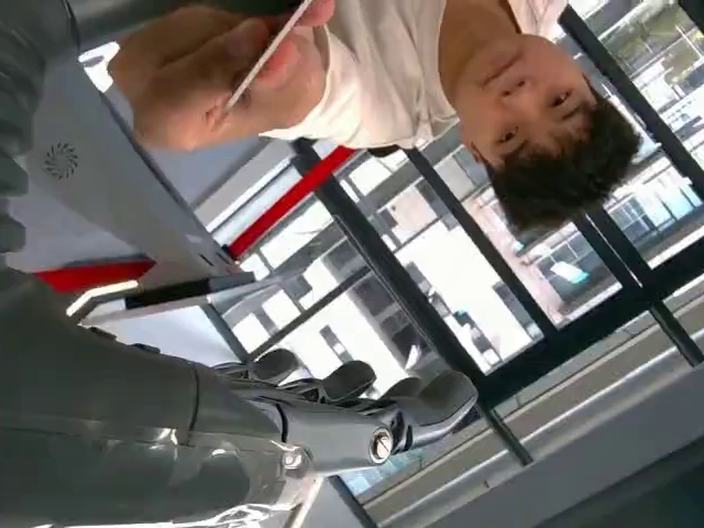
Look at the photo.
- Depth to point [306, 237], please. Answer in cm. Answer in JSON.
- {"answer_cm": 367.7}
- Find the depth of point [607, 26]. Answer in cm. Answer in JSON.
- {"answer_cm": 301.5}
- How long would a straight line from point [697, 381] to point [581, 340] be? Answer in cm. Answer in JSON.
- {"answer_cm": 65.7}
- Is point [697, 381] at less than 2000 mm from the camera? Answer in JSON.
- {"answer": false}
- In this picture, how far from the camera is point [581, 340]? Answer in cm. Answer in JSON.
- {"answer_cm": 313.2}
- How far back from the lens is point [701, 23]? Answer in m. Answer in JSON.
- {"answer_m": 2.880}
